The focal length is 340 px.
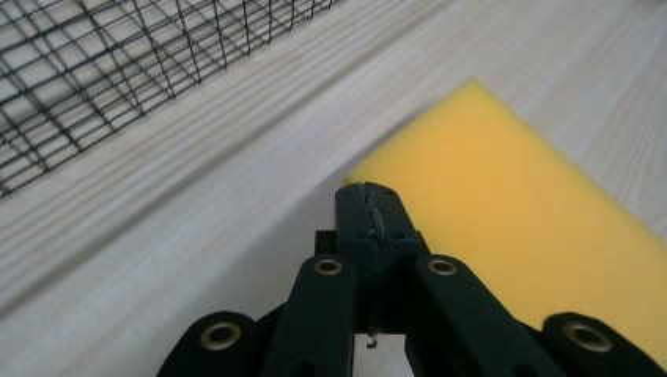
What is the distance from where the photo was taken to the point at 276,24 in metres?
0.174

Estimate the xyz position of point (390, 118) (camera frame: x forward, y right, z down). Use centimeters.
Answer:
(16.0, 2.7, -3.3)

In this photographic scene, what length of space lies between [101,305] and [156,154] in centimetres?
5.8

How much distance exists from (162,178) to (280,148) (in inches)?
1.89

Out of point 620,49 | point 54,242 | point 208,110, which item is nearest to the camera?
point 54,242

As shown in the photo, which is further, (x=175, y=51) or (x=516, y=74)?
(x=516, y=74)

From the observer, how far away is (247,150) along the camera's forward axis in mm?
144

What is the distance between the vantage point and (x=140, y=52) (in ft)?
0.509

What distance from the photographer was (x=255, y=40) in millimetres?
168

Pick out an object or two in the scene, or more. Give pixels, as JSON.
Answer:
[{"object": "sponge", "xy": [510, 212]}]

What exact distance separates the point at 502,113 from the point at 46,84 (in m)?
0.195

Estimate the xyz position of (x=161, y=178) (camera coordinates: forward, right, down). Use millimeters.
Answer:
(134, -68, -4)

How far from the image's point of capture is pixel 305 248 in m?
0.130

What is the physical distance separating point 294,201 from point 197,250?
0.133 ft

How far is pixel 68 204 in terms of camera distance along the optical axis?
0.125 metres

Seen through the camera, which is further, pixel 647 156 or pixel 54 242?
pixel 647 156

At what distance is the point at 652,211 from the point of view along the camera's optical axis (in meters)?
0.159

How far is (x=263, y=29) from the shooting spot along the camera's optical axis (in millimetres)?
171
